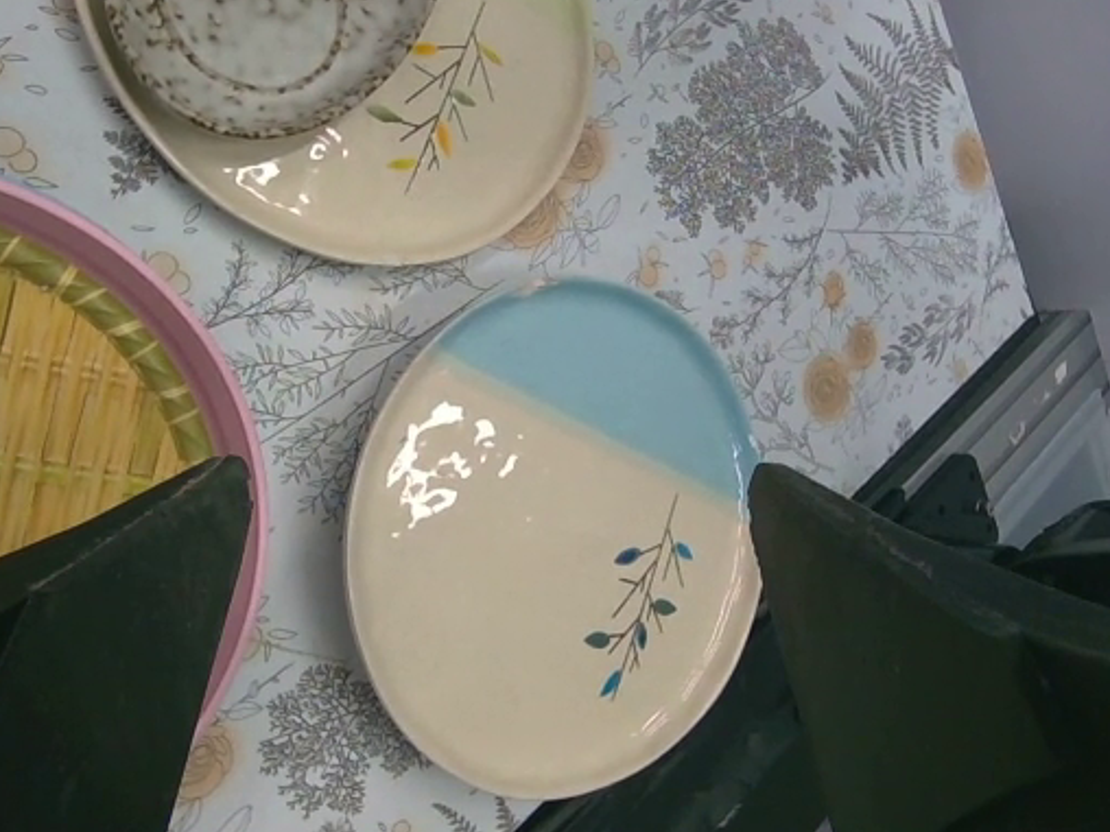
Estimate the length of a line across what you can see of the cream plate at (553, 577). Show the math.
Real span ≈ 20.1 cm
Opposite edges: (543, 286), (560, 796)
Apparent span = sqrt((560 - 543)^2 + (796 - 286)^2) = 510 px
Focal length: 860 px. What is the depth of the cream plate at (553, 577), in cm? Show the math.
Distance = focal length * real span / apparent span = 860 * 20.1 / 510 = 33.9 cm
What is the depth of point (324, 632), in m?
0.321
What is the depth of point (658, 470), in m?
0.376
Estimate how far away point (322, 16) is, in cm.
31.1
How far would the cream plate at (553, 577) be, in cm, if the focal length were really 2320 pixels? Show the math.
Distance = focal length * real span / apparent span = 2320 * 20.1 / 510 = 91.4 cm
